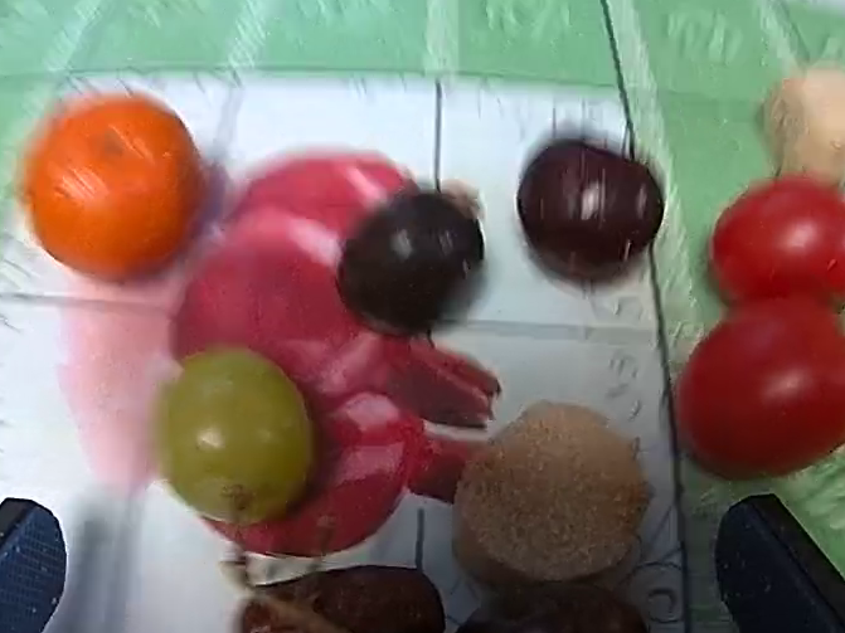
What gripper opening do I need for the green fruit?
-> 1.0 inches.
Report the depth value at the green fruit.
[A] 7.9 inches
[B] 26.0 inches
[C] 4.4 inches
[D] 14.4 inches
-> [C] 4.4 inches
